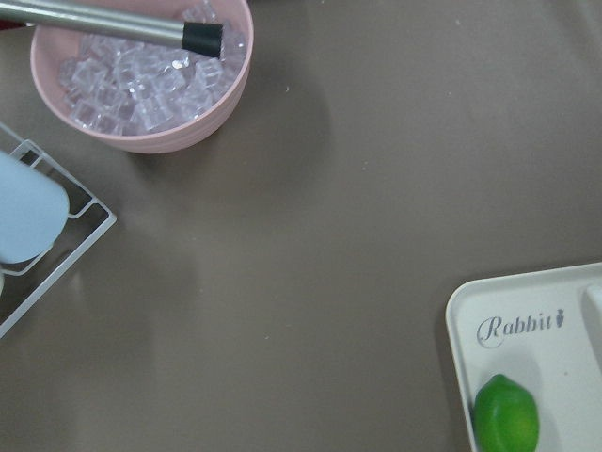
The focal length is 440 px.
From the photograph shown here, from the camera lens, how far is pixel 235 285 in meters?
0.43

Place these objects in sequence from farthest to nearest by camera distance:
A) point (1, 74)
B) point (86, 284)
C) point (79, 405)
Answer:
1. point (1, 74)
2. point (86, 284)
3. point (79, 405)

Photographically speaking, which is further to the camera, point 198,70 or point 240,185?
point 240,185

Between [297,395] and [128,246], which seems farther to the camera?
[128,246]

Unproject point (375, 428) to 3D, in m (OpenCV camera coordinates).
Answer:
(0.066, 0.179, 0.392)

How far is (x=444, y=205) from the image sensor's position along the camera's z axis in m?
0.45

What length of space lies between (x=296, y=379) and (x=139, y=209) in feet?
0.75

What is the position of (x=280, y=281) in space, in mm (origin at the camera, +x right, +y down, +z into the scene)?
(-20, 51, 427)

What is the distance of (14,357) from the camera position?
40.8 cm

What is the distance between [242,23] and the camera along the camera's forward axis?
0.41 metres

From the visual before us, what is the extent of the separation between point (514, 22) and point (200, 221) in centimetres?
42.8

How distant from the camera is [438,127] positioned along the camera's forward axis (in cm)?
47.3

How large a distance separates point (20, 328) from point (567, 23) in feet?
2.22

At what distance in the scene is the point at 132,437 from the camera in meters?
0.39

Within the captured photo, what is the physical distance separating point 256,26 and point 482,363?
433 mm

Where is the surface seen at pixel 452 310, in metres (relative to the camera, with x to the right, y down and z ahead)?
(0.144, 0.078, 0.416)

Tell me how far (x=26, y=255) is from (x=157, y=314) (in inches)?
4.89

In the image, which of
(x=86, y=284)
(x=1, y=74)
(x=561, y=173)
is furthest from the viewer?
(x=1, y=74)

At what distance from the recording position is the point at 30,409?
39.5 centimetres

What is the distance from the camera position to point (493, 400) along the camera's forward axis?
0.36m

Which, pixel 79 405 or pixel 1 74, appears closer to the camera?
pixel 79 405

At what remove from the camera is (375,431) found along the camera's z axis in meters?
0.39

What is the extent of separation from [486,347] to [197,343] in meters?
0.27
